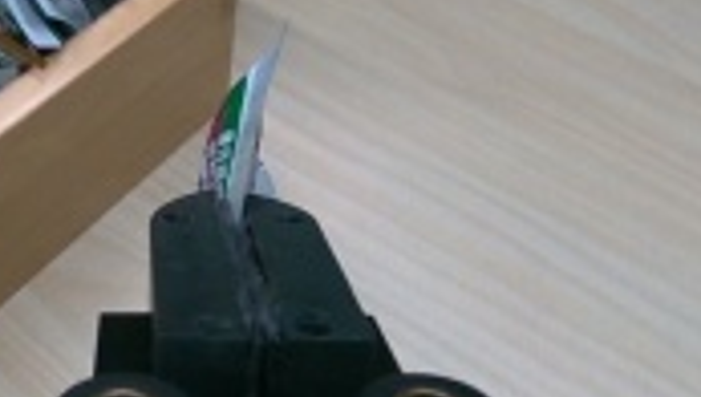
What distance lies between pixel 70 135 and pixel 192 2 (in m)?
0.06

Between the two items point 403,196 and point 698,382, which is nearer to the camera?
point 698,382

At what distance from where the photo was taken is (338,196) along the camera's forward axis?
0.33 metres

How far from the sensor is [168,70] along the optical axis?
28.8 centimetres

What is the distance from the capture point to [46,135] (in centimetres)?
24.3

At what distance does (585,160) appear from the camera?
356mm

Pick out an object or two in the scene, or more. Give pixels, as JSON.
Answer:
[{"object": "packet", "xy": [237, 143]}]

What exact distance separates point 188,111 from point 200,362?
0.25 meters

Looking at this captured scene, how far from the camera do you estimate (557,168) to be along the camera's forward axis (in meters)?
0.35

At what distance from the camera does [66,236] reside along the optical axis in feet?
0.94

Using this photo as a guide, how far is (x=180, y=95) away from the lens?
1.002ft

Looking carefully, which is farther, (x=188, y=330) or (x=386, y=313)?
(x=386, y=313)

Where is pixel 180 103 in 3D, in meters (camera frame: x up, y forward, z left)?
(0.034, 0.308, 0.060)

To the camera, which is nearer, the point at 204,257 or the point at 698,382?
the point at 204,257

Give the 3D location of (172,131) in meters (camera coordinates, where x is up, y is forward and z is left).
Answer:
(0.024, 0.315, 0.065)

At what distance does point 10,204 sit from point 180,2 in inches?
3.25

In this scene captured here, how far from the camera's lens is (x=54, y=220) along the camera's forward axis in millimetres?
273
